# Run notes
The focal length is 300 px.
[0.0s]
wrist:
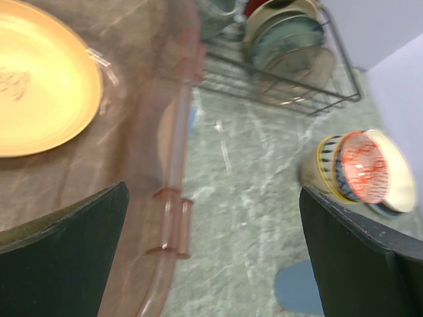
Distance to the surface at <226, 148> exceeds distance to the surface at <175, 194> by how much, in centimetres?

About 26.1 centimeters.

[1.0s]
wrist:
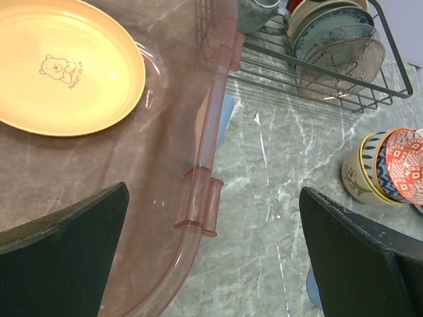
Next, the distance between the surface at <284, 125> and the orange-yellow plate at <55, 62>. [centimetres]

Straight line: 35.3 centimeters.

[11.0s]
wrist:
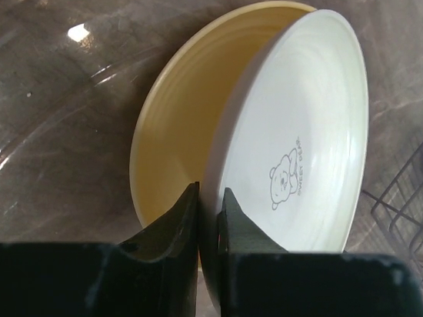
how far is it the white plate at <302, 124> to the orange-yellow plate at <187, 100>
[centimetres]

Straight line: 7.5 centimeters.

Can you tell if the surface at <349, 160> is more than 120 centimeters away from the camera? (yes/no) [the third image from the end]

no

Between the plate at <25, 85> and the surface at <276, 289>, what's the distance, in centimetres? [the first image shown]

About 41.4 centimeters, straight-line.

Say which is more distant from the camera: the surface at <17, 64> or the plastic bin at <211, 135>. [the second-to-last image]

The surface at <17, 64>, I'd say.

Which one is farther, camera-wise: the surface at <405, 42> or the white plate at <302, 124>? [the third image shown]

The surface at <405, 42> is the more distant one.

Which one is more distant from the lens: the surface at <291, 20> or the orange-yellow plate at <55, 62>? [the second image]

The surface at <291, 20> is farther.

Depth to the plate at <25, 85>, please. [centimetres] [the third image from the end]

35.0 centimeters, roughly.

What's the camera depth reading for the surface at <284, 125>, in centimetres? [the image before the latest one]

It's 51.7 centimeters away.

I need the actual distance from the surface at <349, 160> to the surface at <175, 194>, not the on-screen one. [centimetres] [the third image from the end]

Best guess: 40.4 centimeters.

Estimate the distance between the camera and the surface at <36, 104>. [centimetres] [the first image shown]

Looks like 34.7 centimeters.

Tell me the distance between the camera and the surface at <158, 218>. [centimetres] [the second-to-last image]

36.4 centimeters or so.

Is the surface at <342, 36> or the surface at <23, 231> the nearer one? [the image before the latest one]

The closer one is the surface at <23, 231>.

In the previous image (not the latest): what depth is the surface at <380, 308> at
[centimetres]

It's roughly 7.0 centimeters from the lens.

